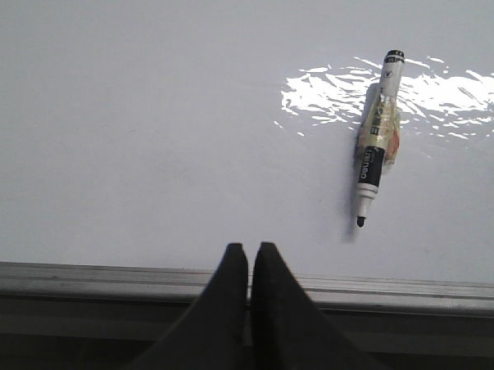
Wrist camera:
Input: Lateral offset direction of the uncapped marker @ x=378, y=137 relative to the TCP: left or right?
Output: Right.
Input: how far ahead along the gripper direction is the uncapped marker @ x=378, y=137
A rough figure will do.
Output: Approximately 7 inches.
